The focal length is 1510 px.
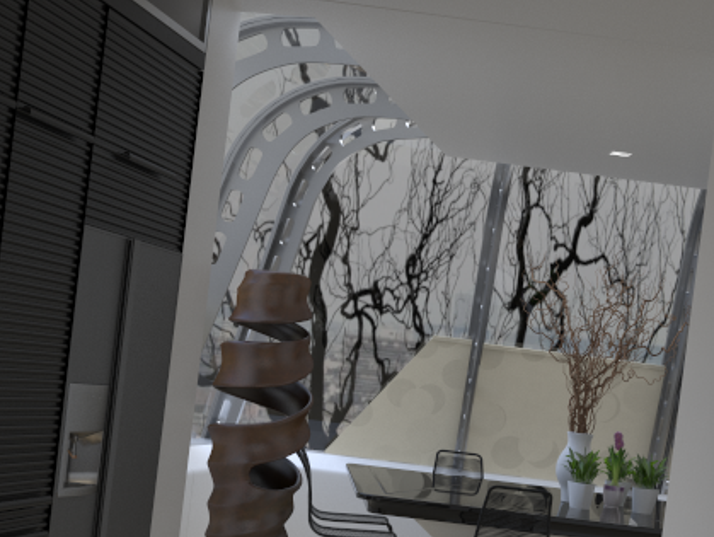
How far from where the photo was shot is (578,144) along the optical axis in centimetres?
907

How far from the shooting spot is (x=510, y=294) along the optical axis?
1163cm

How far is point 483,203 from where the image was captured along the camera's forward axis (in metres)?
11.5

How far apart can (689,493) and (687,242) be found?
693 centimetres

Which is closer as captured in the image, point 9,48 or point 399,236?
point 9,48

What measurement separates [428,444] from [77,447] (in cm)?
656

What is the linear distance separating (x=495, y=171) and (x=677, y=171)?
6.45ft

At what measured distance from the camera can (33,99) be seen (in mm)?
4805

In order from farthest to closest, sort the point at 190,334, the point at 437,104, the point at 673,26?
the point at 437,104 > the point at 190,334 > the point at 673,26

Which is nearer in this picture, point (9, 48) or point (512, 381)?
point (9, 48)

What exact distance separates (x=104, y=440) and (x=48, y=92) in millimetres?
1383

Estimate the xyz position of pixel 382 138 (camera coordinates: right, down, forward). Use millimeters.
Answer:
(180, -897, 10727)

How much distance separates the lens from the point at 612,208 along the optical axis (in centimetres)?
1146

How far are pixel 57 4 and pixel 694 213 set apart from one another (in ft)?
24.3

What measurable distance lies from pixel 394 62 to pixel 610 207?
445 cm

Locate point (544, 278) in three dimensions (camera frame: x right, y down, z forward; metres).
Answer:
(1.43, 0.08, 11.61)

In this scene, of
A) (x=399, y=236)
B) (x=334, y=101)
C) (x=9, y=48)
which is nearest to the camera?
(x=9, y=48)

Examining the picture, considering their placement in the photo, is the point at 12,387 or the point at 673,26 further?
the point at 673,26

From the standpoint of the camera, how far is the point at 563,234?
37.8 ft

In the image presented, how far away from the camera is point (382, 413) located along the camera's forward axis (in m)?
11.8

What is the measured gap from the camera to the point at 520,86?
24.9ft

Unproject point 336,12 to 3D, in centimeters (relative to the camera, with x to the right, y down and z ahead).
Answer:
(-9, -107, 653)

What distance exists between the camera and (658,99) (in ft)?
24.6
